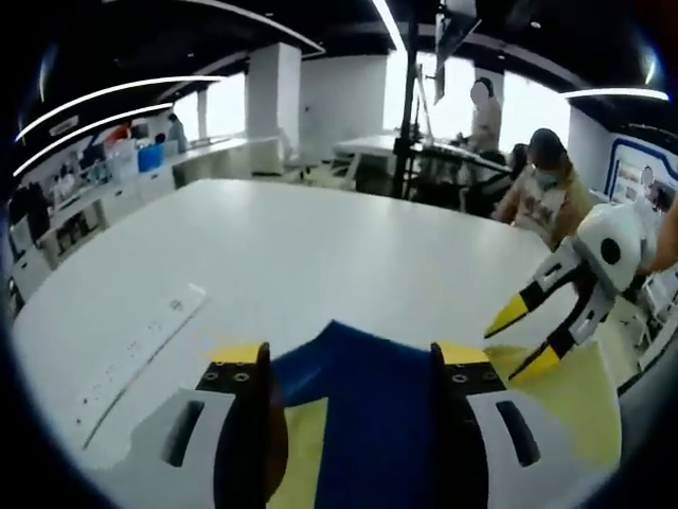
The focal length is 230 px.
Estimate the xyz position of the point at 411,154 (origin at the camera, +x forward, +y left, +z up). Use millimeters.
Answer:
(638, -197, 298)

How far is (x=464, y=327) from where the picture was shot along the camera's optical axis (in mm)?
211

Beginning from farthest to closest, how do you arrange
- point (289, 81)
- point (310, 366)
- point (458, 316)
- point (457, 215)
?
point (289, 81), point (457, 215), point (458, 316), point (310, 366)

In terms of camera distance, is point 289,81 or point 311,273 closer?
point 311,273

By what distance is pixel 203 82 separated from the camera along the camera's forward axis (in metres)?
3.402

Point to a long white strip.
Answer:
(138, 345)

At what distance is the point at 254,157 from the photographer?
2651mm

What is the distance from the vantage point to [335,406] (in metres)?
0.139

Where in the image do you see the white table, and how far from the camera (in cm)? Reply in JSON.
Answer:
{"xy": [317, 255], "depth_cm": 31.9}

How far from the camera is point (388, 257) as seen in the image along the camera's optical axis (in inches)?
12.73

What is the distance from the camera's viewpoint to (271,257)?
12.18 inches

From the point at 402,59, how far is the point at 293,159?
9.090 ft

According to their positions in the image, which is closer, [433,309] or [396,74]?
[433,309]

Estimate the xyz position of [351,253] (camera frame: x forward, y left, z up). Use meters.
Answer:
(0.325, -0.004, -0.006)

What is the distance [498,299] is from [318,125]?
445.6 centimetres

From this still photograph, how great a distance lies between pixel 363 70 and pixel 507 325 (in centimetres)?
453.9

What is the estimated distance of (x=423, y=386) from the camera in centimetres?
15.2

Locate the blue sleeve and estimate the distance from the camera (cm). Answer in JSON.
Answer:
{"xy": [371, 403], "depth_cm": 14.2}

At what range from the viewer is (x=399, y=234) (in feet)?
1.253

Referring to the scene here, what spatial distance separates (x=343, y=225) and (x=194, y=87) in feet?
20.646
